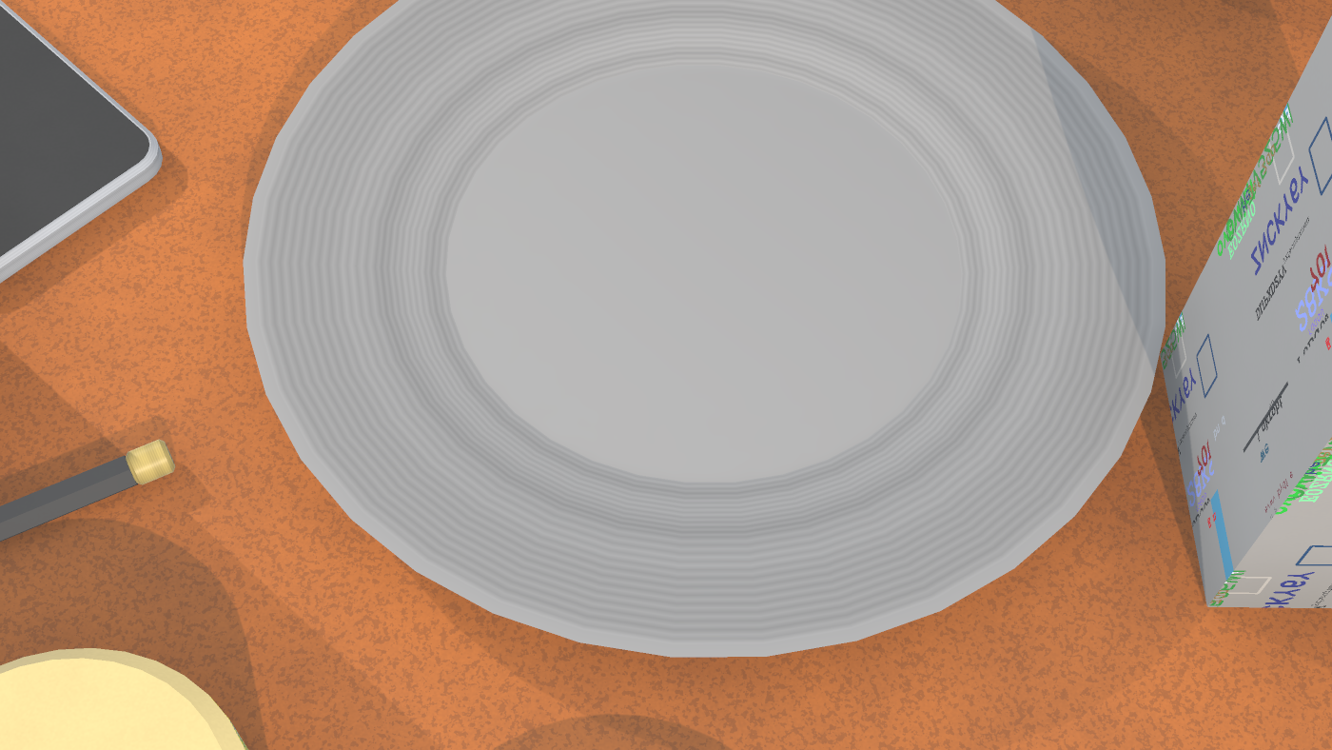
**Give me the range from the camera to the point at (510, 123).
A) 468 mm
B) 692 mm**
A

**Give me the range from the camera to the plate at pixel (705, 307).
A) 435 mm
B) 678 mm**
A

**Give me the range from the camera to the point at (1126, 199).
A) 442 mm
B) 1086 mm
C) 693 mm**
A

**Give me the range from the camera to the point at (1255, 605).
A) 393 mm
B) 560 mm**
A

